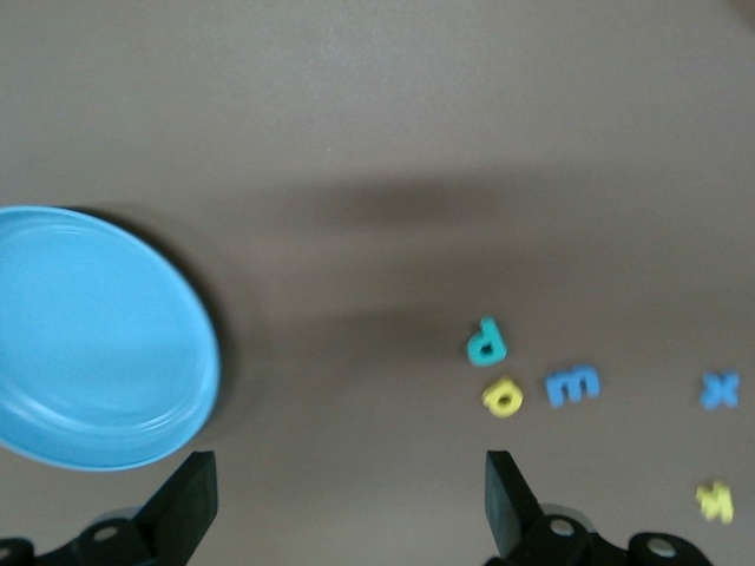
Laterally, the blue plate at (94, 342) lies away from the gripper tips by 19 cm to the left.
The remaining forward travel before the fingers are even with the blue plate at (94, 342) is 16 cm.
In the gripper's frame, the blue plate at (94, 342) sits relative to its pointing line, up or down, at 1 cm up.
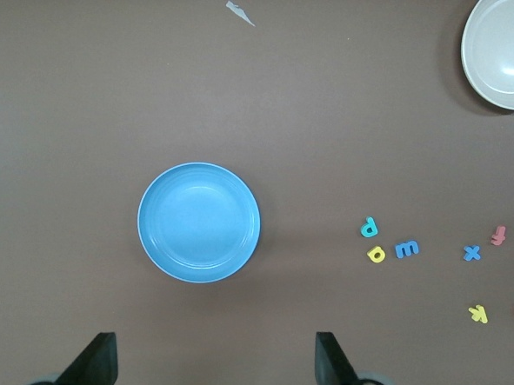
Laterally, the blue plate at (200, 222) lies away from the gripper tips by 5 cm to the left.
The remaining forward travel before the fingers are even with the blue plate is 40 cm.
In the gripper's frame, the blue plate sits relative to its pointing line, up or down, at 1 cm up.
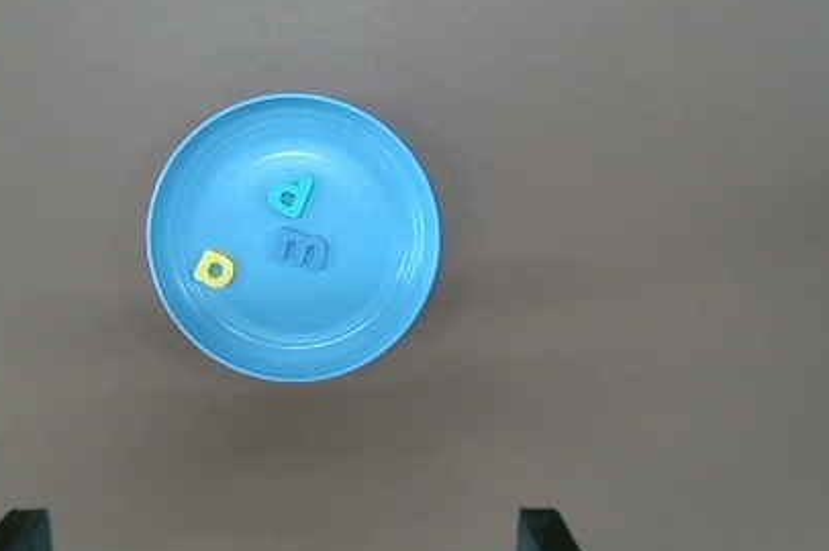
Laterally, the blue plate at (362, 162) lies away from the gripper tips by 3 cm to the right.
The remaining forward travel before the fingers are even with the blue plate at (362, 162) is 39 cm.
In the gripper's frame, the blue plate at (362, 162) sits relative to its pointing line, up or down, at 7 cm up.
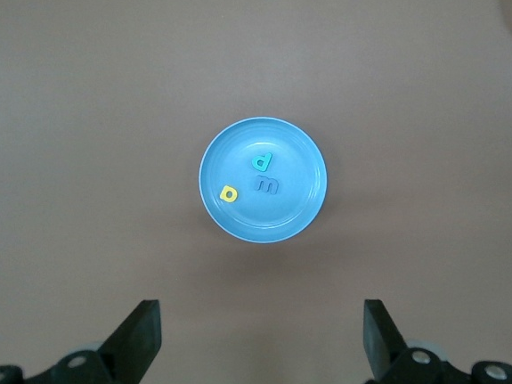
The remaining forward travel before the fingers are even with the blue plate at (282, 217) is 39 cm.
